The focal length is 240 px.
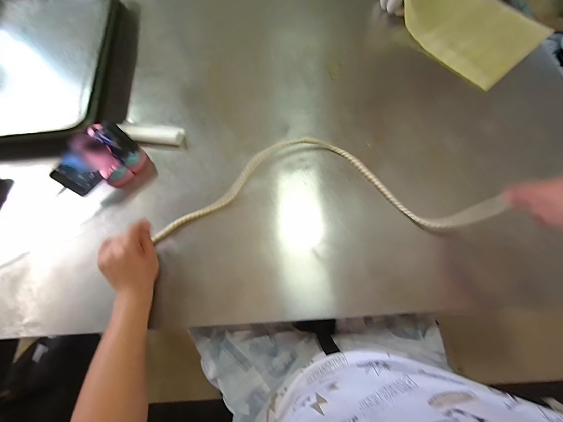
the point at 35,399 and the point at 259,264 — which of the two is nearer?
the point at 259,264

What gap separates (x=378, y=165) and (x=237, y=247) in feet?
1.277

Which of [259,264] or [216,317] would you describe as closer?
[216,317]

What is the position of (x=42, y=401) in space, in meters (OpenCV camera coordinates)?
(-0.917, 0.732, 0.914)

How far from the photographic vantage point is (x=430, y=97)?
28.00 inches

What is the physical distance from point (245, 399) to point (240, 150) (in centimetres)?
53.4

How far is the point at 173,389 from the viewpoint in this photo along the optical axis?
0.949 metres

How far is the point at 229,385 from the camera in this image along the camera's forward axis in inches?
19.45

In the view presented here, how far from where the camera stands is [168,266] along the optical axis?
480 millimetres

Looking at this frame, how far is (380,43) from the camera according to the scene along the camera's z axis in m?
0.759

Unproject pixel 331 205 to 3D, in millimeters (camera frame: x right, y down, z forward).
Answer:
(112, -13, 534)

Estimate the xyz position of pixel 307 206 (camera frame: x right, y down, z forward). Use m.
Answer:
(0.058, -0.010, 0.533)

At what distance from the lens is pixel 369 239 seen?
51.8 cm

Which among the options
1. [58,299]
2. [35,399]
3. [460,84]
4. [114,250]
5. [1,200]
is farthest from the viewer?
[35,399]

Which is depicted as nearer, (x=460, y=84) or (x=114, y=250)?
(x=114, y=250)

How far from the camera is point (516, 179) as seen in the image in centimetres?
69.3

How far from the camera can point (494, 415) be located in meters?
0.247

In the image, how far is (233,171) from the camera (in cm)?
54.4

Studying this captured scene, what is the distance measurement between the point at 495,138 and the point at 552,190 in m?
0.420

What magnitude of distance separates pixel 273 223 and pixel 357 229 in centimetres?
18.5

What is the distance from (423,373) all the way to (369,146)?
46.3 cm

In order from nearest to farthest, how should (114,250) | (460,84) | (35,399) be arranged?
(114,250) < (460,84) < (35,399)

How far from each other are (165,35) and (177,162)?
42.4cm
